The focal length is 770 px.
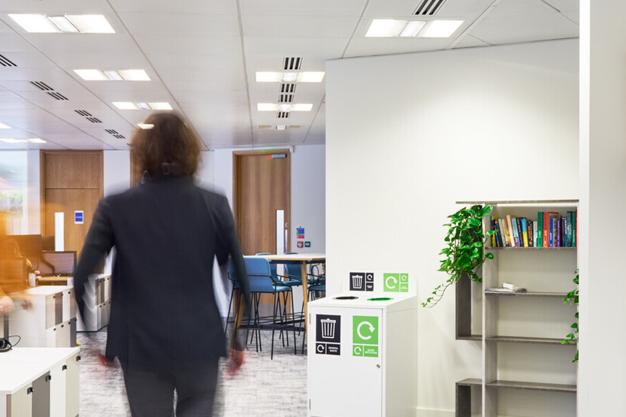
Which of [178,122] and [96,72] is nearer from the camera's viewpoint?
[178,122]

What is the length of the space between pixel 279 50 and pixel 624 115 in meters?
3.40

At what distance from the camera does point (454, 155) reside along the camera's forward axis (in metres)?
5.93

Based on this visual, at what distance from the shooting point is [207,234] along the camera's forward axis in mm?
2660

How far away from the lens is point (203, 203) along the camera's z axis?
105 inches

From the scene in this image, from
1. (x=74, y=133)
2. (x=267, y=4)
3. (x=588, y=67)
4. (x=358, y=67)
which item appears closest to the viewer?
(x=588, y=67)

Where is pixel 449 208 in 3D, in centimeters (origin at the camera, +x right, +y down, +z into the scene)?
(107, 1, 595)

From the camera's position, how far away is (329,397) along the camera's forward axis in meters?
5.58

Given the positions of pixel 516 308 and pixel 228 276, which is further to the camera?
pixel 516 308

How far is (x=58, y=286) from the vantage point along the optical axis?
8731mm

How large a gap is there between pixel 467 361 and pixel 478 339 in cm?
22

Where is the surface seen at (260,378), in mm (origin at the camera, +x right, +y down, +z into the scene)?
(-499, 1640, 7297)

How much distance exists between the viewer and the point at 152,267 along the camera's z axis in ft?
8.53

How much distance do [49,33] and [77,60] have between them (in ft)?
2.86

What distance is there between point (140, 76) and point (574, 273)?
4.16 m

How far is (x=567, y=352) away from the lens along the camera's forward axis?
17.7 feet

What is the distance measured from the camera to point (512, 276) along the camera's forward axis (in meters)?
5.59

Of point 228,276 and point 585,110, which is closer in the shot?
point 228,276

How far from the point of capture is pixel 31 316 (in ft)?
24.5

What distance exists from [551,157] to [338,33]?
181 cm

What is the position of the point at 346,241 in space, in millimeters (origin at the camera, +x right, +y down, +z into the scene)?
(274, 279, 6225)

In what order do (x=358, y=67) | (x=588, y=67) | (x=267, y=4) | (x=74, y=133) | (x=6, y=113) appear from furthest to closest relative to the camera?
(x=74, y=133) > (x=6, y=113) > (x=358, y=67) > (x=267, y=4) > (x=588, y=67)

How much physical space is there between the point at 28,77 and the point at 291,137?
5305mm
